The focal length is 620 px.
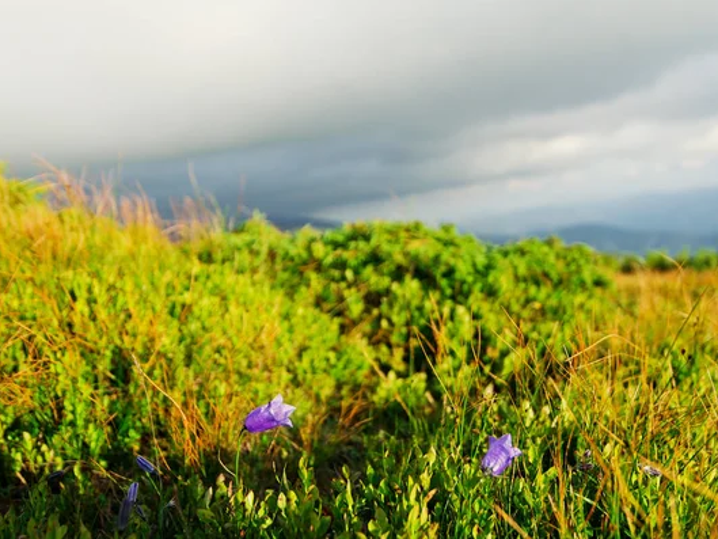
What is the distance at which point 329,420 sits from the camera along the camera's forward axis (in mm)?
4665

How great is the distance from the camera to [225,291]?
17.2 ft

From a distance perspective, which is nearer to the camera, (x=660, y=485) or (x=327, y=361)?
(x=660, y=485)

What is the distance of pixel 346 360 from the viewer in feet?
16.9

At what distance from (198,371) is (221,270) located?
1784 mm

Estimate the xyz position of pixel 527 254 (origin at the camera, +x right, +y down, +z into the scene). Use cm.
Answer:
(199, -18, 728)

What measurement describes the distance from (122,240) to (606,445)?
4.66 metres

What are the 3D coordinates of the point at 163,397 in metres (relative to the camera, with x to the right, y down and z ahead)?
(-1.24, 0.81, 3.91)

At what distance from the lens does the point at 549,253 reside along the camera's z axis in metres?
7.26

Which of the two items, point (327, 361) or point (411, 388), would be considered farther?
point (327, 361)

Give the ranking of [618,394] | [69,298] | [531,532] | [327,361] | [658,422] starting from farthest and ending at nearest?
[327,361], [69,298], [618,394], [658,422], [531,532]

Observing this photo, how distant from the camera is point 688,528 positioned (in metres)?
2.34

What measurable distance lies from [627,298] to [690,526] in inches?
249

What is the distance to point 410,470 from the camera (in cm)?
281

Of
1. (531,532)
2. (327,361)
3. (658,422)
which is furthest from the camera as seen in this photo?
(327,361)

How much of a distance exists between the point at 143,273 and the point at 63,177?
92.1 inches

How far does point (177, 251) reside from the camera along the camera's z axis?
254 inches

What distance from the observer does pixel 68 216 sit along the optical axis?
20.2 ft

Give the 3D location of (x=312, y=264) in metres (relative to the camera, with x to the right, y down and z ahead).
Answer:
(-0.50, -0.06, 6.68)

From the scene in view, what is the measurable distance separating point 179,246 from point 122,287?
256 cm

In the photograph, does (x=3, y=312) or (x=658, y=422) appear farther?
(x=3, y=312)

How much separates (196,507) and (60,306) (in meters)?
2.17

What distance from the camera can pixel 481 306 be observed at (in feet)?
18.4
